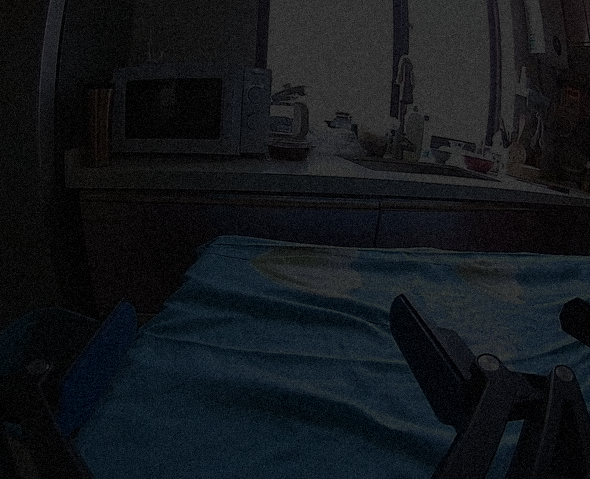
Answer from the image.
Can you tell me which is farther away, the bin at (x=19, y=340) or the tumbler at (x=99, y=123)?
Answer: The tumbler, it's more distant.
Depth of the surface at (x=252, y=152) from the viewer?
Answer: 84.3 centimetres from the camera.
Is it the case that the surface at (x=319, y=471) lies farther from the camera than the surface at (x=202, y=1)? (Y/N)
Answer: N.
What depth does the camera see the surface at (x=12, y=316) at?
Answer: Depth: 55.9 centimetres.
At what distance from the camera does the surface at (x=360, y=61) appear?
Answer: 125.5 centimetres from the camera.
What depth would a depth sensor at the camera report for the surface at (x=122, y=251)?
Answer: Somewhere near 66.1 centimetres.
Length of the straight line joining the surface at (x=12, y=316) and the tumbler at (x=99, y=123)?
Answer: Around 56.7 centimetres.
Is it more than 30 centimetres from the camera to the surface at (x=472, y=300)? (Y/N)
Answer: Y.
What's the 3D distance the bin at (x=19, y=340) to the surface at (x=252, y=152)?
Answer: Around 72.3 centimetres.
